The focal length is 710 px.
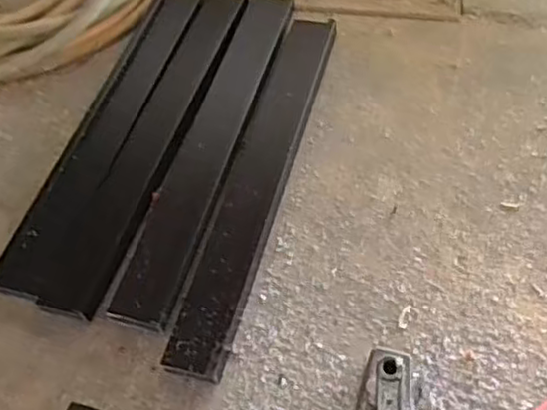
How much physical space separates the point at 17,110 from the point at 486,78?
45.6 centimetres

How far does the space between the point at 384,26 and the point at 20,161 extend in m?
0.381

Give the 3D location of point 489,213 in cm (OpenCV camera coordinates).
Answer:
(18.3, 0.7, 59.5)

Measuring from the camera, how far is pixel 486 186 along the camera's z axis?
2.003ft

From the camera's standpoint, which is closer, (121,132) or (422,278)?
(422,278)

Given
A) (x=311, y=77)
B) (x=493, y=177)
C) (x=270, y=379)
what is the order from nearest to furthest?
(x=270, y=379) < (x=493, y=177) < (x=311, y=77)

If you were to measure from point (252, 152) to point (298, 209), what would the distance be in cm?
6.9

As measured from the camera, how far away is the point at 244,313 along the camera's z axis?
0.560 m

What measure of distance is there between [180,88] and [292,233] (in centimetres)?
18.6

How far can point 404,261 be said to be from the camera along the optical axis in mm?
576

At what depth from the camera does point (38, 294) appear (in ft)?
1.899

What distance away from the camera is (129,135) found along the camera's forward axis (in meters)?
0.653

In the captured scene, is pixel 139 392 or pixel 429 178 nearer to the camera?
pixel 139 392

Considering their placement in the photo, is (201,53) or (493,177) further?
(201,53)

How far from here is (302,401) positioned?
1.703 ft

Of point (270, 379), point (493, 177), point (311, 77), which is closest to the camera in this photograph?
point (270, 379)

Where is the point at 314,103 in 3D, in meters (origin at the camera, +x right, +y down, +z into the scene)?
(0.039, -0.096, 0.677)

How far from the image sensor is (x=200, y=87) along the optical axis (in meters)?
0.673

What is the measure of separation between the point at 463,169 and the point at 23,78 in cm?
43.9

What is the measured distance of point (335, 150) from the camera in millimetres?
646

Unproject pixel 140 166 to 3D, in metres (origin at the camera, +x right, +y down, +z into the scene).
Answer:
(-0.116, -0.034, 0.629)

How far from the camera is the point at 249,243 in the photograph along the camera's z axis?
585 millimetres

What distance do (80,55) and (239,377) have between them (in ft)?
1.247
